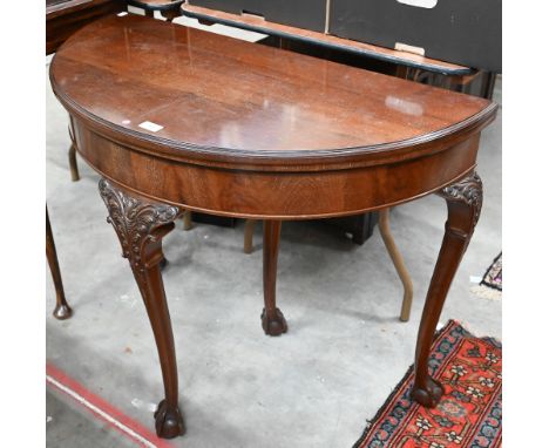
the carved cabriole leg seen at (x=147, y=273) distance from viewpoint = 6 ft
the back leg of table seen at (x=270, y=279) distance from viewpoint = 8 ft
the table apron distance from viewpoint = 6 ft
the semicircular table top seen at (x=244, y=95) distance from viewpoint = 6 ft
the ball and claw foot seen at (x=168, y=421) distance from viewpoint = 7 ft
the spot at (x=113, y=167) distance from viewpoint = 6 ft
